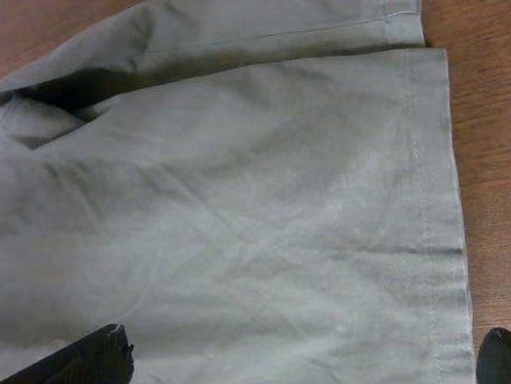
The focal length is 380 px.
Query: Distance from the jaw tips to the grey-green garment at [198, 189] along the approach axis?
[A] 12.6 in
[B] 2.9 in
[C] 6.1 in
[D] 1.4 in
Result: C
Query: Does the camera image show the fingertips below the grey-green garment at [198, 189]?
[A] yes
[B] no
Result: A
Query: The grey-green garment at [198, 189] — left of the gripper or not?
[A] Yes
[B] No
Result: A
